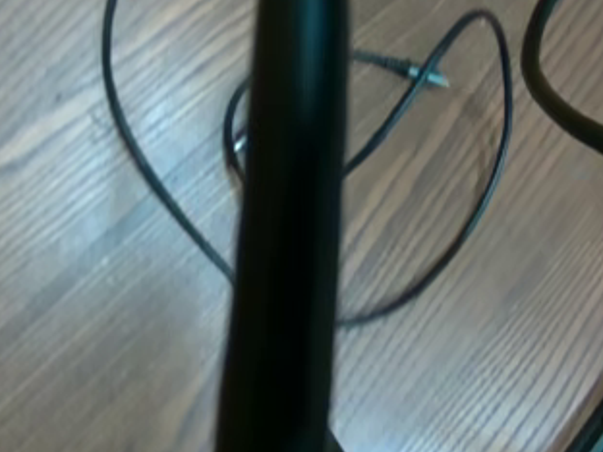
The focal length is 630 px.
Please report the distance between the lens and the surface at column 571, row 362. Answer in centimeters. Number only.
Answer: 40.5
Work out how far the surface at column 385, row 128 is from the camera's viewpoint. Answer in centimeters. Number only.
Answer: 39.2
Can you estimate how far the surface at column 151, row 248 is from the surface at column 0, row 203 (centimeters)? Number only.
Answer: 8.4
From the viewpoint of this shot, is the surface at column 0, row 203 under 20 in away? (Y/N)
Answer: Y
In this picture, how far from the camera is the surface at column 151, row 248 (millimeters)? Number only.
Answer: 353
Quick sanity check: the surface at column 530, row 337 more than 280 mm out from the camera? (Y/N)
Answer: Y
